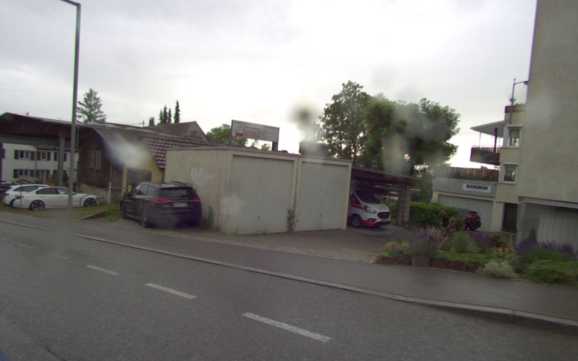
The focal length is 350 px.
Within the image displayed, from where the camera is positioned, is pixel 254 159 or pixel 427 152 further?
pixel 427 152

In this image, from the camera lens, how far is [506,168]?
87.9 ft

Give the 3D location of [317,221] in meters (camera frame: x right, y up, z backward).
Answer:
(1.14, -1.57, -14.08)

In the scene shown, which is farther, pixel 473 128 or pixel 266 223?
pixel 473 128

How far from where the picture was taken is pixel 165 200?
10.8m

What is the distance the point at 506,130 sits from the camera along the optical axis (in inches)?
1049

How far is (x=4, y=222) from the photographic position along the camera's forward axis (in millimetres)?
14005

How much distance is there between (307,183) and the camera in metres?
13.6

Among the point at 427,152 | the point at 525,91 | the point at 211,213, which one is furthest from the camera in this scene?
the point at 427,152

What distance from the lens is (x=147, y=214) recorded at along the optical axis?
10989mm

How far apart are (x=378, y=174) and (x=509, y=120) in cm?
1567

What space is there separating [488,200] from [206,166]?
23793 mm

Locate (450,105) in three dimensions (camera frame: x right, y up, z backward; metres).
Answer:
(8.53, 3.89, -19.13)

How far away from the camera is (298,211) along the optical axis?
44.1 ft

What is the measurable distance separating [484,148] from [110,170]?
27.1 metres

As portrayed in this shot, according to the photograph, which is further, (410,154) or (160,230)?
(410,154)

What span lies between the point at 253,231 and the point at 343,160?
16.3ft

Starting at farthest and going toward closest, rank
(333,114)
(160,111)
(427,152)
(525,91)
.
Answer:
(160,111) > (333,114) > (427,152) > (525,91)

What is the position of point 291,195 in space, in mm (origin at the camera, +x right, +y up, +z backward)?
(67, -552, -13075)

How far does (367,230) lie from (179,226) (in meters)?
9.19

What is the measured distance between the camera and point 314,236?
12.9 metres

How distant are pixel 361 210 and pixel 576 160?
9.26m

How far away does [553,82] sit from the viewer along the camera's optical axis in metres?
9.53
